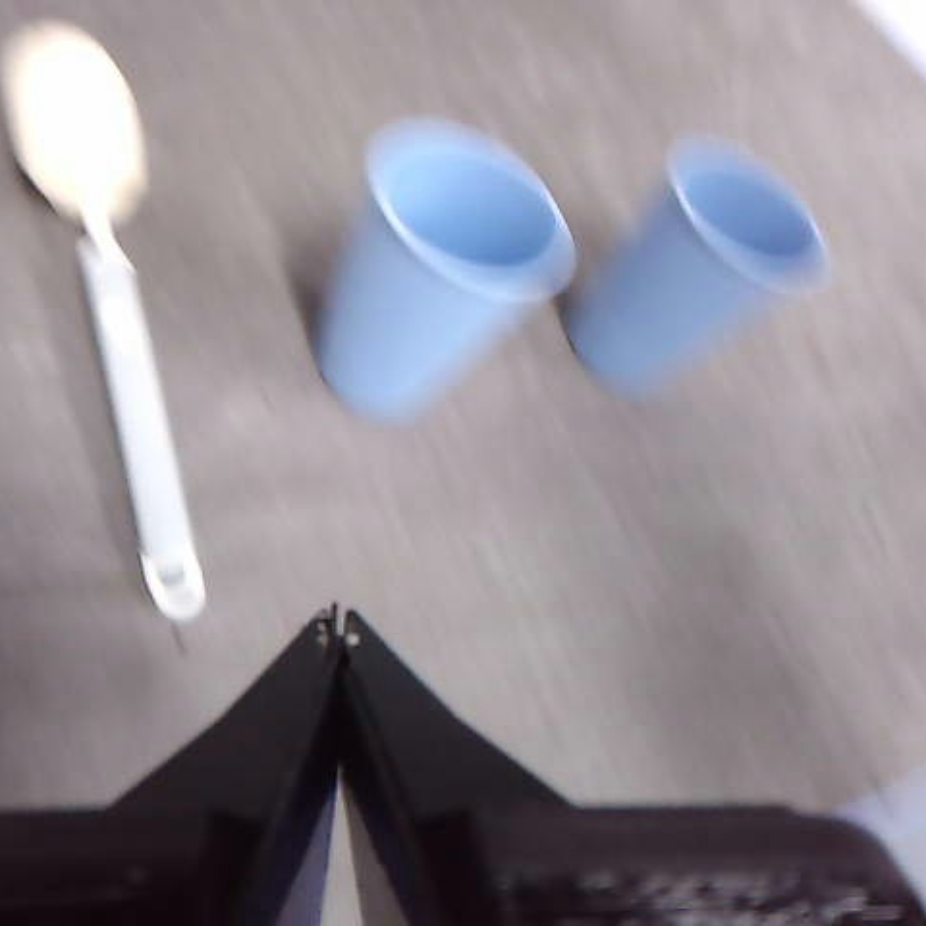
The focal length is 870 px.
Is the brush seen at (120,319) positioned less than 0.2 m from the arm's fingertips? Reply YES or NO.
NO
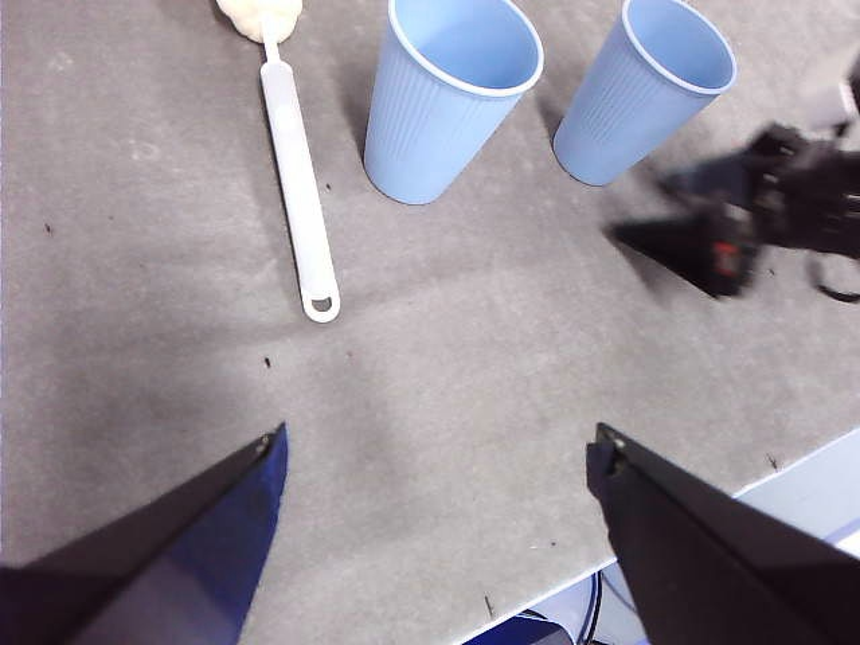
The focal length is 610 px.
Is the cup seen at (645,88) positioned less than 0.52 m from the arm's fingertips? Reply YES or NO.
YES
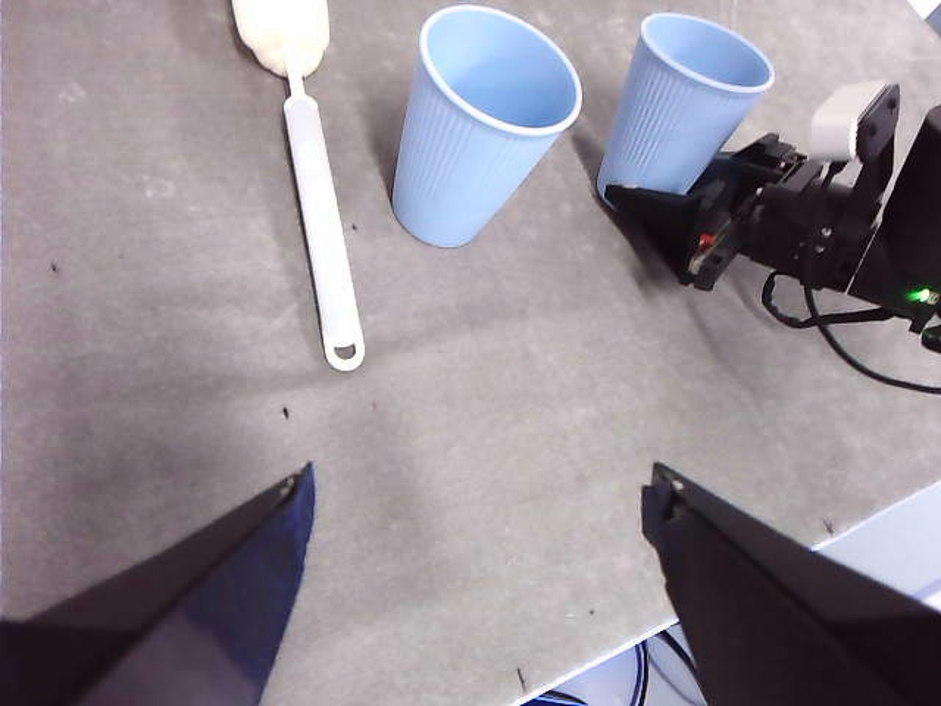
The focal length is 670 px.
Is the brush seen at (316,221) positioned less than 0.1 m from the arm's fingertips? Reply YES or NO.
NO
